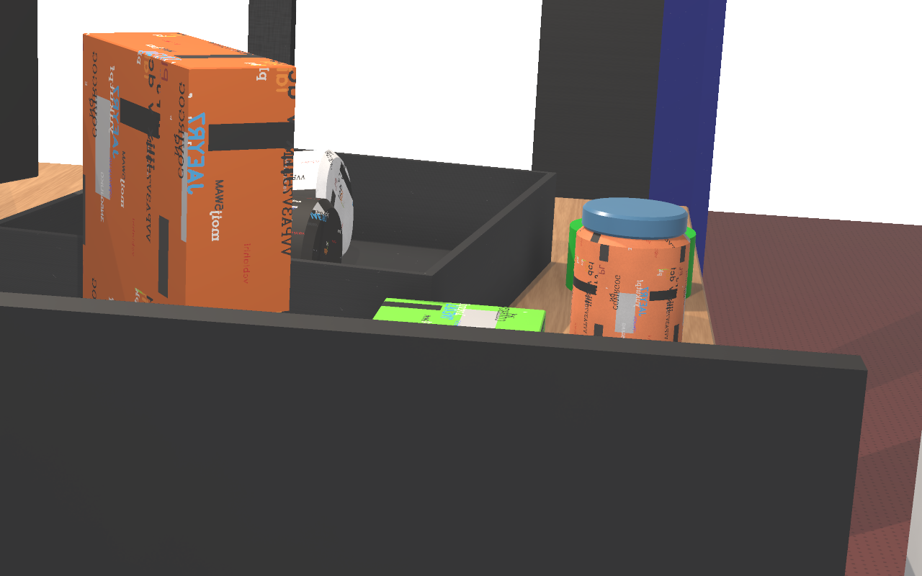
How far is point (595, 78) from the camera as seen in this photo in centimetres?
243.8

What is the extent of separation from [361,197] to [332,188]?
16.2 cm

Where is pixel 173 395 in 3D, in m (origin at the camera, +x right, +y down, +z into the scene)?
(-0.107, 0.040, 0.646)

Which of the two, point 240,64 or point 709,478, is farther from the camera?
point 240,64

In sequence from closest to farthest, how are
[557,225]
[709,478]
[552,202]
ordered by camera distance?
[709,478], [552,202], [557,225]

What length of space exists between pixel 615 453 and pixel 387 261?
30.67 inches

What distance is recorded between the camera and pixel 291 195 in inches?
36.71

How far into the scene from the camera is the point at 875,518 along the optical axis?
9.853ft

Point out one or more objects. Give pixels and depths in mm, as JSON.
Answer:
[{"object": "box", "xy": [186, 172], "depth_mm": 900}]

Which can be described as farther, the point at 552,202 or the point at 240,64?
the point at 552,202

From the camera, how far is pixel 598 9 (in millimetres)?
2415

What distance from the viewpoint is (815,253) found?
512.6 centimetres

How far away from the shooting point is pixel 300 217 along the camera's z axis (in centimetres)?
119.1

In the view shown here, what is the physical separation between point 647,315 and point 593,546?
0.510m

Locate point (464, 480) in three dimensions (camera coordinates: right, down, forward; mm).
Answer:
(1, 71, 644)

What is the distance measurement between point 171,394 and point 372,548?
0.311 feet

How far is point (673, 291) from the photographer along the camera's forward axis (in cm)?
115.0

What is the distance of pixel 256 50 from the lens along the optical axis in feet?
12.786
